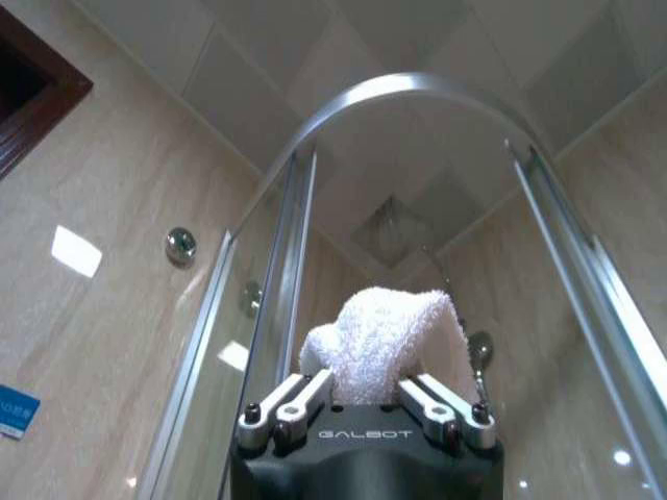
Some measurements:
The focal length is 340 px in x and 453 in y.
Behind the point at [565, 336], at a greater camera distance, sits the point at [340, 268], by 525 millimetres.
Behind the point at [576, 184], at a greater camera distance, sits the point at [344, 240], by 364 millimetres.
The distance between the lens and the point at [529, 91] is 1185 millimetres.
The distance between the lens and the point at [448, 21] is 1089 millimetres.
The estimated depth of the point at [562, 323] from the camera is 1067 millimetres.
